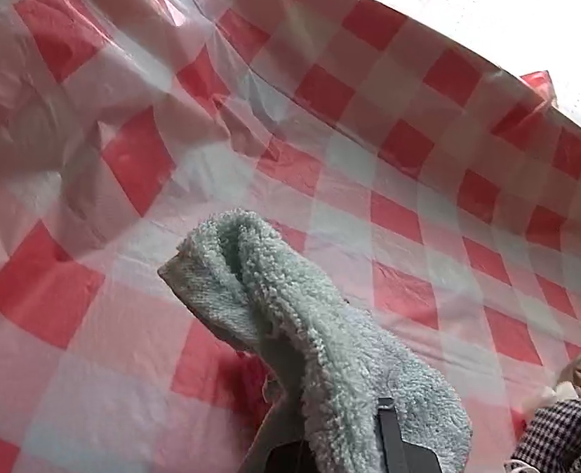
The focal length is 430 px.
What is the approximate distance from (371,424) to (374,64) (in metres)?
0.44

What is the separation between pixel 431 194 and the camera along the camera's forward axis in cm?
47.8

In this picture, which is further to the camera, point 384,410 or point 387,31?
point 387,31

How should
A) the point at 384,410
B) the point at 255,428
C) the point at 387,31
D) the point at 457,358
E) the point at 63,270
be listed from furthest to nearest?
the point at 387,31
the point at 457,358
the point at 63,270
the point at 255,428
the point at 384,410

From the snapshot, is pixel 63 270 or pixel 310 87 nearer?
pixel 63 270

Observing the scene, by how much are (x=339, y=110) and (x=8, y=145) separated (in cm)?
34.4

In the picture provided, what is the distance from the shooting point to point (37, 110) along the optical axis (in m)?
0.20

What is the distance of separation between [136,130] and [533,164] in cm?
45.9

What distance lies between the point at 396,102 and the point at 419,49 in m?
0.07

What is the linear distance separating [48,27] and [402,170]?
38.8 centimetres

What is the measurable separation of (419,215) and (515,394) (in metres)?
0.21

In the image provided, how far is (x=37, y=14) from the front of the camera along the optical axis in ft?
0.60

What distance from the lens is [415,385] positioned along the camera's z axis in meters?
0.14

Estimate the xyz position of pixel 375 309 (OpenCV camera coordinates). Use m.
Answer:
(0.060, 0.051, 0.297)

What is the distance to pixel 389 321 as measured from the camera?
0.964 ft

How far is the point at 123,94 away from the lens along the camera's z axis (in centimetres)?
25.1

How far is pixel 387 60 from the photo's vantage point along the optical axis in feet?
1.49

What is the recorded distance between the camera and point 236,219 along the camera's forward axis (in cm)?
11.6

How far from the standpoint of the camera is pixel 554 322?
0.39 m

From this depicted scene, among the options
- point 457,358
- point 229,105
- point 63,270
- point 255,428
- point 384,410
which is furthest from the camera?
point 229,105

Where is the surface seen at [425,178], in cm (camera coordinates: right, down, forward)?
(15.5, -7.0, 48.5)

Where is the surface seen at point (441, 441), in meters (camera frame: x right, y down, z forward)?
(0.048, 0.066, 0.123)

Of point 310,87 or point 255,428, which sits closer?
point 255,428
